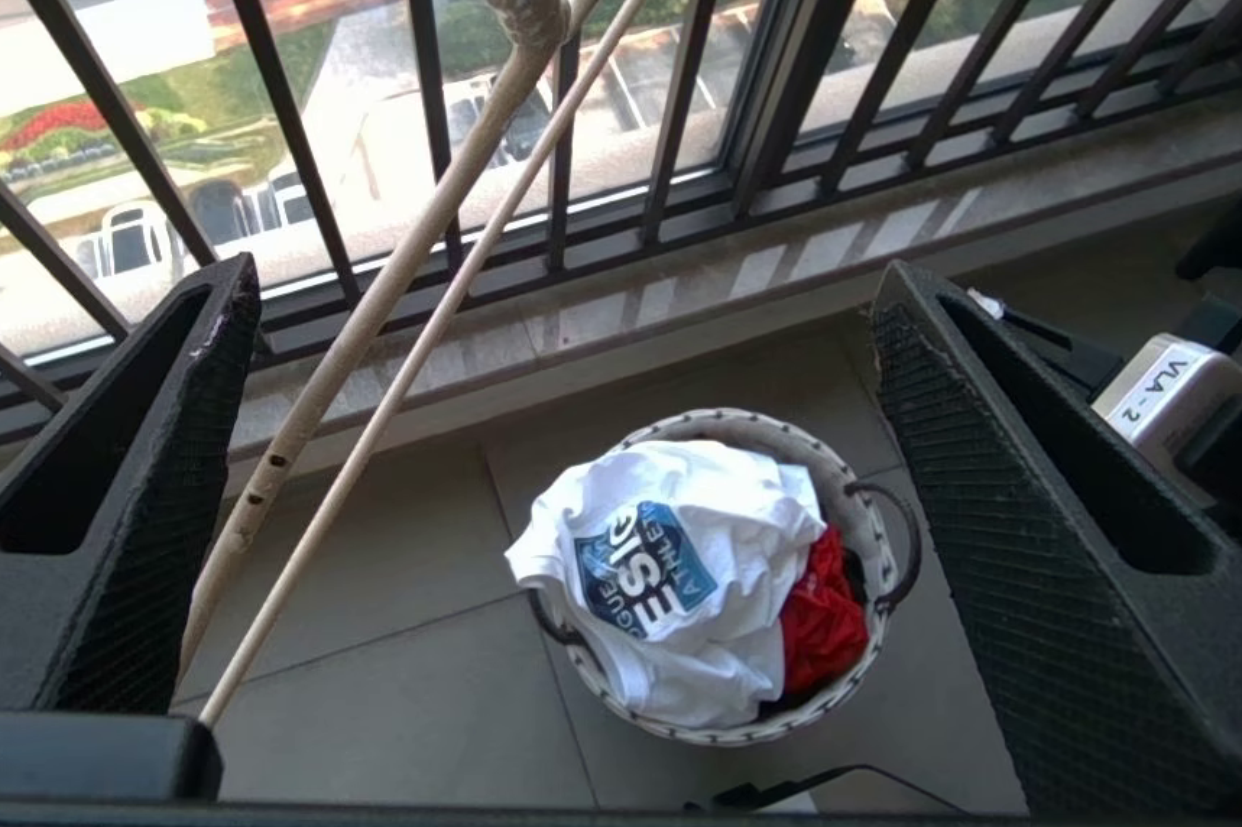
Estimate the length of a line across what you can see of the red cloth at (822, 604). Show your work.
Actual span ≈ 14.2 cm
Edge pixels: (818, 539), (827, 683)
Span in pixels = sqrt((827 - 818)^2 + (683 - 539)^2) = 144 px
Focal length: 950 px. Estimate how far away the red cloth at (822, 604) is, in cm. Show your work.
Distance = focal length * actual span / span in pixels = 950 * 14.2 / 144 = 93.7 cm
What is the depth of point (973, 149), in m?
1.13
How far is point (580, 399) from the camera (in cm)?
123.5
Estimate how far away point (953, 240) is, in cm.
116.0
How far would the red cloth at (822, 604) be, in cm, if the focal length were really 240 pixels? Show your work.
Distance = focal length * actual span / span in pixels = 240 * 14.2 / 144 = 23.7 cm
